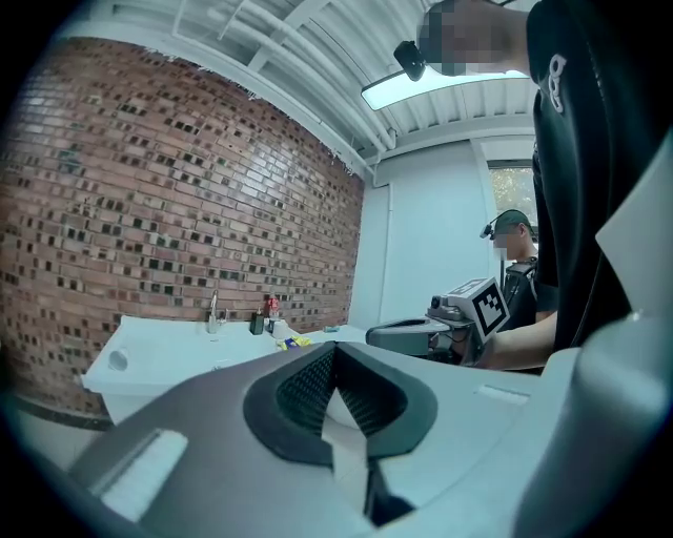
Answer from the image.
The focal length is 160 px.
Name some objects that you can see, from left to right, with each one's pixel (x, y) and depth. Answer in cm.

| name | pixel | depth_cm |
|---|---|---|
| metal faucet | [213, 324] | 71.8 |
| dark soap bottle | [257, 323] | 89.1 |
| red bottle | [272, 303] | 99.5 |

